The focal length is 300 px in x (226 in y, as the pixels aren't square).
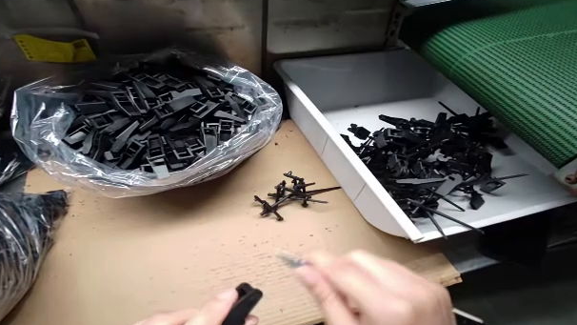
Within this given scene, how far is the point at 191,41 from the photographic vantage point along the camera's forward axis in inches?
20.07

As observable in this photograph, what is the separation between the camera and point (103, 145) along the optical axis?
0.345 metres

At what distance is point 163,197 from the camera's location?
1.494 feet

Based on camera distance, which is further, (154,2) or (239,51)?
(239,51)

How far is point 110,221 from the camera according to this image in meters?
0.414

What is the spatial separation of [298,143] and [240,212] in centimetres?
21.3

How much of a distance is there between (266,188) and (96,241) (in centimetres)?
25.7

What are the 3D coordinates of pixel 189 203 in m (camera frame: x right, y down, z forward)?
(-0.152, 0.084, 0.450)

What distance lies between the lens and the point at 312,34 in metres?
0.567

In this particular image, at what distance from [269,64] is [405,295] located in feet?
1.801

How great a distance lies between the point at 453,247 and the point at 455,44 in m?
0.389

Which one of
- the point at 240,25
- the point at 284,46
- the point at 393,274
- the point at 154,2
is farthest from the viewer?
the point at 284,46

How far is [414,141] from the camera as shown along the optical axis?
16.88 inches

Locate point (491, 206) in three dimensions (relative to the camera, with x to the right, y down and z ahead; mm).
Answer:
(289, 85, 447)

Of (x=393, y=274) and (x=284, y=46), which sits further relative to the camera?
(x=284, y=46)

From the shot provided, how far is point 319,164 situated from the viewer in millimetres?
527

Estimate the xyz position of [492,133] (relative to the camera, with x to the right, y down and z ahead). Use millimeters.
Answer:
(374, -69, 586)

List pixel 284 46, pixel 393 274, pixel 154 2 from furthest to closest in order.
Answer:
pixel 284 46
pixel 154 2
pixel 393 274

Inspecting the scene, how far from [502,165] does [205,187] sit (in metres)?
0.534

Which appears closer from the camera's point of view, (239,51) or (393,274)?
(393,274)

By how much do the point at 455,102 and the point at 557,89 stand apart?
0.346 meters

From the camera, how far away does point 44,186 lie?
44.3 centimetres

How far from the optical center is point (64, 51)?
413 millimetres
